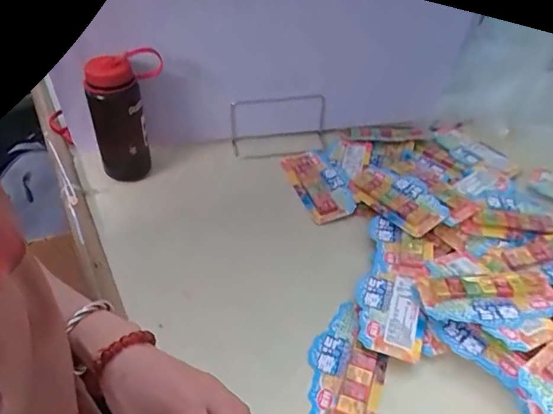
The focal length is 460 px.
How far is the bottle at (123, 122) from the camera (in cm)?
64.9
